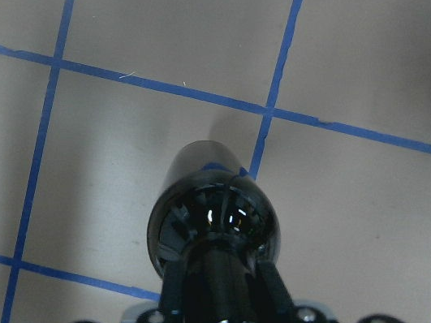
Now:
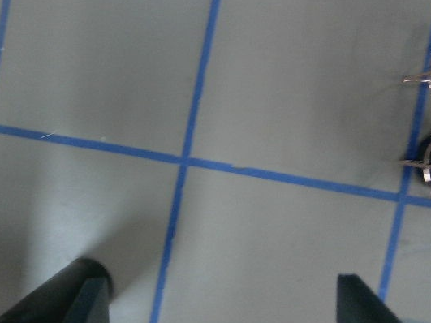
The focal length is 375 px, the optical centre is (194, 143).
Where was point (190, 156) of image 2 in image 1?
[276, 106]
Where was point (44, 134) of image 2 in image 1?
[121, 74]
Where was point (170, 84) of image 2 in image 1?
[259, 30]
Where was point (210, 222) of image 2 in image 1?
[290, 176]
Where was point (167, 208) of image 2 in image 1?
[247, 160]
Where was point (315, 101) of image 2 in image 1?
[410, 56]
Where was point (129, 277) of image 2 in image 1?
hidden
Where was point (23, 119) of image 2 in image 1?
[100, 58]
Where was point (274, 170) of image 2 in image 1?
[361, 126]
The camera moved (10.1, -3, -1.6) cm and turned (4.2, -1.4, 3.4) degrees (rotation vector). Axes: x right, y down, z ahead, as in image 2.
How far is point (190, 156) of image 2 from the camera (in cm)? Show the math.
Match in image 1: (276, 106)
Lens distortion: small
Without the rotation = (276, 106) rotated by (-4.2, 1.4, -3.4) degrees = (284, 128)
Parallax in x = 284 - 190 = 94 px
Pixels from centre = 284 - 194 = 90 px
Depth = (focal length × move right - pixels from centre × move ahead) / parallax = (375 × 10.1 - 90 × (-1.6)) / 94 = (3787.5 - (-144)) / 94 = 3931.5 / 94 = 41.8 cm
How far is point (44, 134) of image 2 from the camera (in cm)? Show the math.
Match in image 1: (121, 74)
Lens distortion: small
Without the rotation = (121, 74) rotated by (-4.2, 1.4, -3.4) degrees = (128, 106)
Parallax in x = 128 - 44 = 84 px
Pixels from centre = 128 - 194 = -66 px
Depth = (focal length × move right - pixels from centre × move ahead) / parallax = (375 × 10.1 - (-66) × (-1.6)) / 84 = (3787.5 - 105.6) / 84 = 3681.9 / 84 = 43.8 cm
